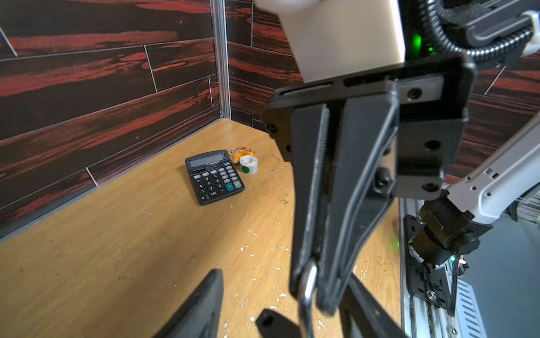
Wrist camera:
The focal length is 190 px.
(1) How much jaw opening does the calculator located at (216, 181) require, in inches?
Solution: 4.5
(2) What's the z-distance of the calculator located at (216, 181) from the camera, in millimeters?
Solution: 496
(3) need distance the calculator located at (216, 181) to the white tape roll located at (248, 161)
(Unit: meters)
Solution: 0.111
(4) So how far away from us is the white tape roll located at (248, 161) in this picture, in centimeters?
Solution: 56.0
